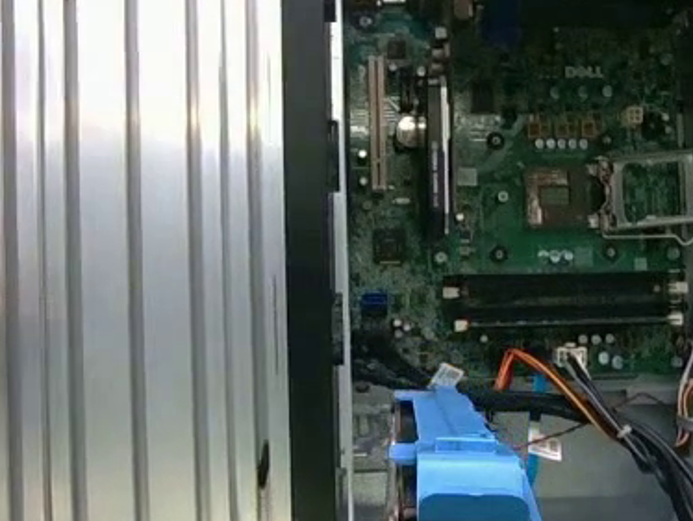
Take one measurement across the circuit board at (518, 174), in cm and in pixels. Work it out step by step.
Actual size ≈ 19.7 cm
Edges: (518, 47), (518, 345)
Size in the image = 345 - 47 = 298 px
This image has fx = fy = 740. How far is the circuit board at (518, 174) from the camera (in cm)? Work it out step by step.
Distance from the camera = focal length * actual size / size in the image = 740 * 19.7 / 298 = 48.9 cm
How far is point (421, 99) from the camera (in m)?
0.44
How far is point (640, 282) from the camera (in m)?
0.48
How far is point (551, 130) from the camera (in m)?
0.49
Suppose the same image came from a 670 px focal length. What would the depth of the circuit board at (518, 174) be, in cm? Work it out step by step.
Distance from the camera = focal length * actual size / size in the image = 670 * 19.7 / 298 = 44.3 cm
